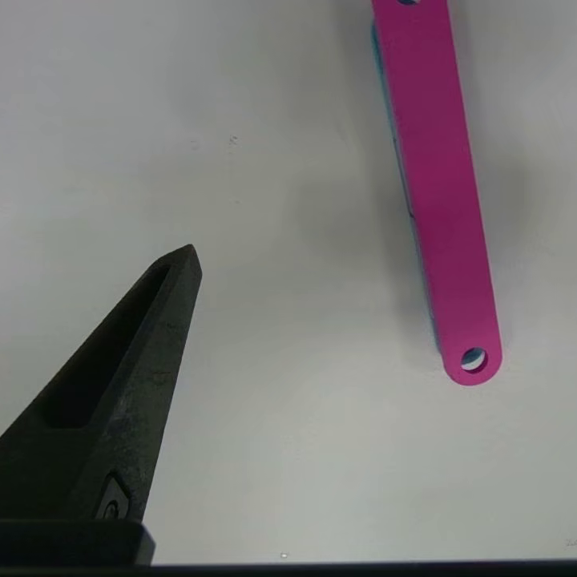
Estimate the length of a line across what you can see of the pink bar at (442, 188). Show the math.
True size ≈ 2.0 cm
Edges: (408, 194), (474, 184)
Apparent size = √((474 − 408)² + (194 − 184)²) = 67 px
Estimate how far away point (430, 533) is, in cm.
20.5
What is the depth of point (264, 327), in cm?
17.1
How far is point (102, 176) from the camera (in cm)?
15.2
